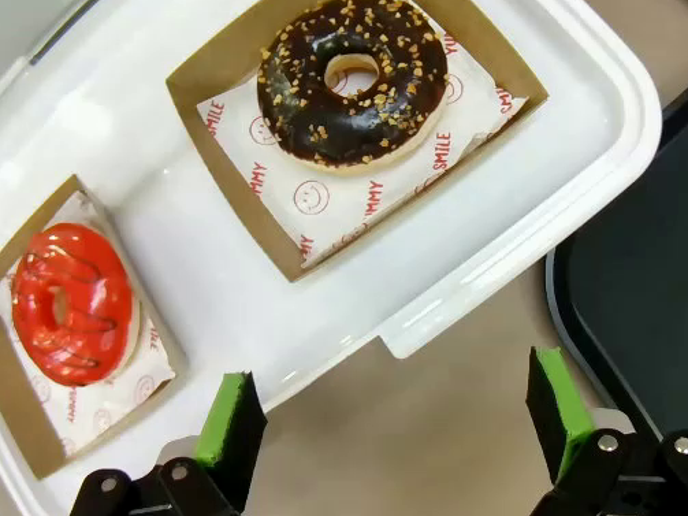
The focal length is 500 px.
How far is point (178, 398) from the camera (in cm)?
24.4
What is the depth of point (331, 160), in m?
0.22
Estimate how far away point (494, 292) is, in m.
0.23
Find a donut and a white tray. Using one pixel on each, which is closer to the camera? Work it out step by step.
Donut: at (378, 33), depth ≈ 21.8 cm
White tray: at (89, 112), depth ≈ 28.0 cm
Depths: 21.8 < 28.0
Closer: donut
